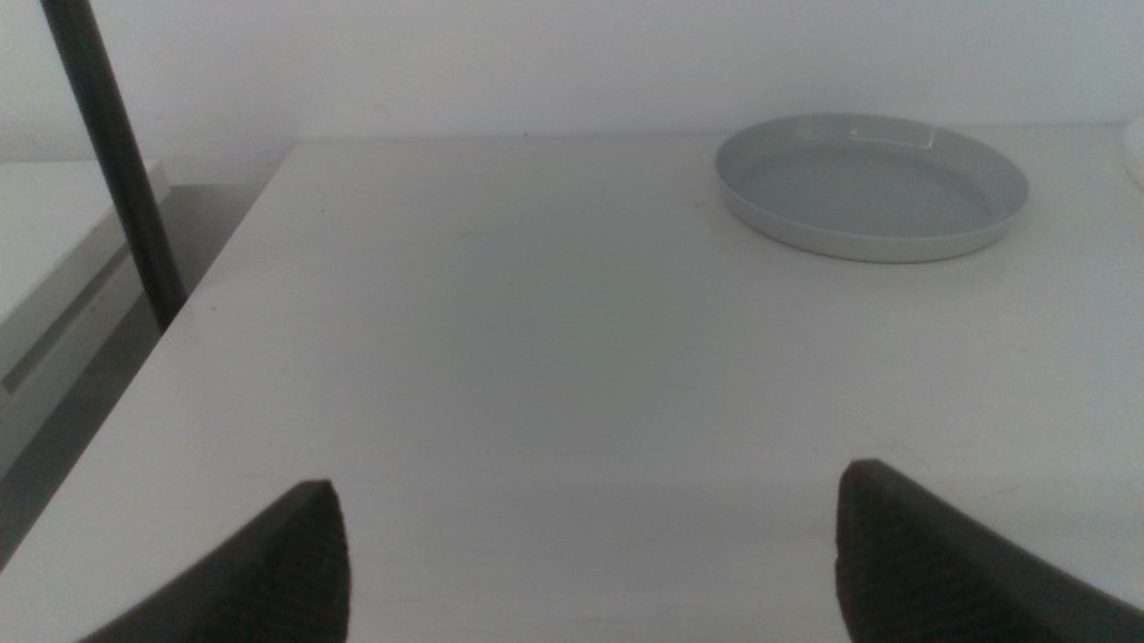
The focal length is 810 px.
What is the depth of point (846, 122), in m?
0.594
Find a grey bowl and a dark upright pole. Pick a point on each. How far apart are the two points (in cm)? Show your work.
Grey bowl: pixel (873, 184), depth ~ 54.0 cm
Dark upright pole: pixel (115, 161), depth ~ 39.5 cm
Difference across the image ~ 42.1 cm
Depth difference = 54.0 - 39.5 = 14.5 cm
Distance = sqrt(difference across the image**2 + depth difference**2) = sqrt(42.1**2 + 14.5**2) = 44.5 cm
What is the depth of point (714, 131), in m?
0.623
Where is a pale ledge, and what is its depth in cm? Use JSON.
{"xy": [72, 268], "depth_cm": 49.3}
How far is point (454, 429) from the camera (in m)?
0.349
